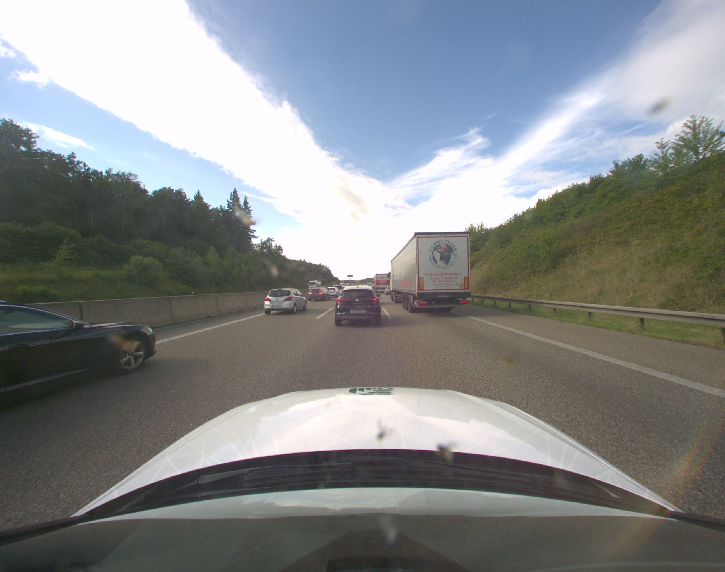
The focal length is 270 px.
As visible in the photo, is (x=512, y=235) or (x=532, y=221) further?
(x=512, y=235)

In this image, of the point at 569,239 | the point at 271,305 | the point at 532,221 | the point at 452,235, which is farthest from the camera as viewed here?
the point at 532,221

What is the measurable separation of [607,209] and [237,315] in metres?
32.3

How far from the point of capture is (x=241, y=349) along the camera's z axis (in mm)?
6738

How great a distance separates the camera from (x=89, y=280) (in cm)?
3116

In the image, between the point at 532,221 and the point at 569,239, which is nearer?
the point at 569,239

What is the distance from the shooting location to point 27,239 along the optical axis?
32865 mm

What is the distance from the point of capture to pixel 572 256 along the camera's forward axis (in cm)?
2138

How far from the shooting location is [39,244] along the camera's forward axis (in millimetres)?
33532

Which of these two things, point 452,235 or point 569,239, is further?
point 569,239

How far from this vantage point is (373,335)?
843cm

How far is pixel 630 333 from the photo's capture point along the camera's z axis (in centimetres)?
803

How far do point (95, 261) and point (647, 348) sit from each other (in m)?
56.1

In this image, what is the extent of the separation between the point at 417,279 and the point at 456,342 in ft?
18.5

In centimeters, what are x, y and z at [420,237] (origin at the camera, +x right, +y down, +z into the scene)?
(246, -217, 1262)

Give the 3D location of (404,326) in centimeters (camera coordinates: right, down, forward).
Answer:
(139, 156, 1015)

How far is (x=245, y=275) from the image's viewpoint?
6763 cm

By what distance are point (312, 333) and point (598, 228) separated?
25561 millimetres

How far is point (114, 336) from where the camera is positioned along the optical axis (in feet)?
15.4

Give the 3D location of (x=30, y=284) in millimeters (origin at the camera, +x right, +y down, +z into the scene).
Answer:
(-31069, 33, 24998)

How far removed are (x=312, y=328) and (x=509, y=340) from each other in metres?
6.47

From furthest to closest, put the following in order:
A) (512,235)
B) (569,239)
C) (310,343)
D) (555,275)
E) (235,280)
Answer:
(235,280) → (512,235) → (569,239) → (555,275) → (310,343)

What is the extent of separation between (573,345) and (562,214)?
36.2 meters
